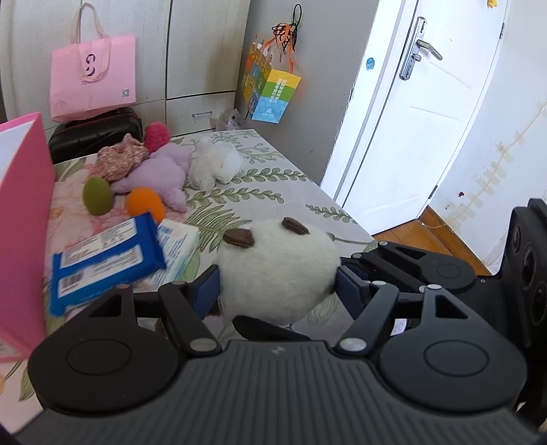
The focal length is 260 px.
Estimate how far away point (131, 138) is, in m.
0.31
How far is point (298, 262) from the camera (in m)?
0.13
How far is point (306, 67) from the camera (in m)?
0.72
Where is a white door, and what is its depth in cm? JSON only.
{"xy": [410, 113], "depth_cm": 75.1}
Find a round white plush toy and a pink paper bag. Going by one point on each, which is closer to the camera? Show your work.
Round white plush toy: pixel (279, 265), depth ≈ 12.8 cm
Pink paper bag: pixel (92, 75), depth ≈ 57.9 cm
Compare the depths: 12.8 < 57.9
Closer to the camera: round white plush toy
